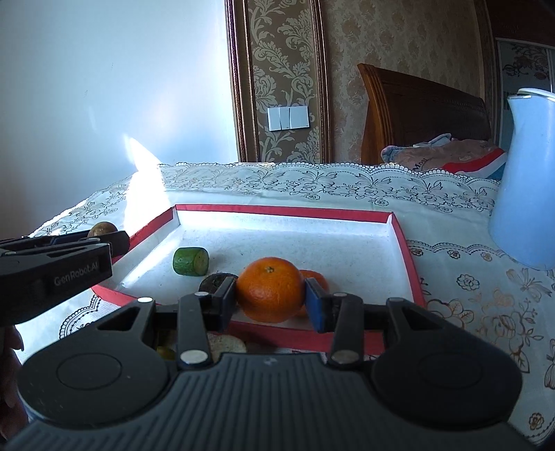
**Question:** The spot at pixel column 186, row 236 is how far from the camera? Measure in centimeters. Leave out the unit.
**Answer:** 35.3

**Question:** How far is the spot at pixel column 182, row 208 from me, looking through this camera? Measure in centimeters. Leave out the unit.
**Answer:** 37.0

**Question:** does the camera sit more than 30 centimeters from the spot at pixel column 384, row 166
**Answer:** yep

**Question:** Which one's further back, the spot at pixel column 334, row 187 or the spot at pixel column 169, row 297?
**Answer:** spot at pixel column 334, row 187

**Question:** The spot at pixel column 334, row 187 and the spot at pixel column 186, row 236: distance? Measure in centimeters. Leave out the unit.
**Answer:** 29.1

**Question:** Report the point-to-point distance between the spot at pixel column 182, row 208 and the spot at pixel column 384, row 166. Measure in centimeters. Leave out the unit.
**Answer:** 44.7

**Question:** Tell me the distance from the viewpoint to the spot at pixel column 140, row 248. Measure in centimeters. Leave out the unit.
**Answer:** 30.6

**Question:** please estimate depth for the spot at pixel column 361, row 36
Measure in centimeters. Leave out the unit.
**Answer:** 97.3

